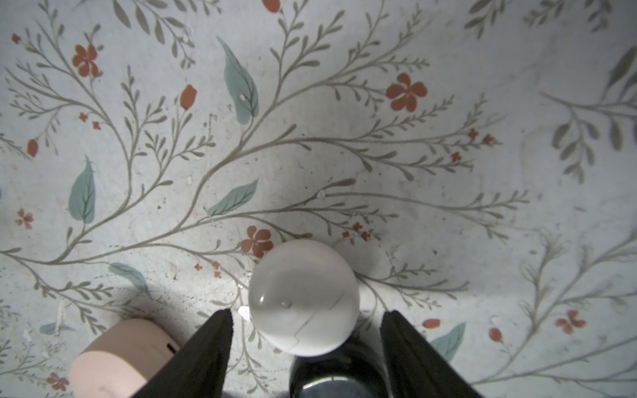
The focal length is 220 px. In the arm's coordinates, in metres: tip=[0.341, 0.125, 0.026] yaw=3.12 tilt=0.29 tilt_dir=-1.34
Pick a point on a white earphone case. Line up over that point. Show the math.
White earphone case: pixel (303, 299)
Spot straight below the gripper: (310, 322)
Offset right in the picture: about -0.003 m
Offset up in the picture: about 0.010 m
Picture right, in the arm's axes = (cos(yaw), sin(yaw)) = (cos(3.12), sin(3.12)) = (-1.000, 0.022)
Picture up, in the arm's axes = (-sin(yaw), cos(yaw)) = (-0.022, -1.000)
Move = offset right * picture right + offset up * picture up = -0.003 * (-1.000, 0.022) + 0.010 * (-0.022, -1.000) = (0.003, -0.010) m
New position = tip + move = (0.341, 0.125) + (0.003, -0.010) = (0.344, 0.115) m
Distance to move = sqrt(0.003^2 + (-0.010)^2) = 0.010 m
Lined up before moving (within 0.02 m)? 0.010 < 0.02, so yes
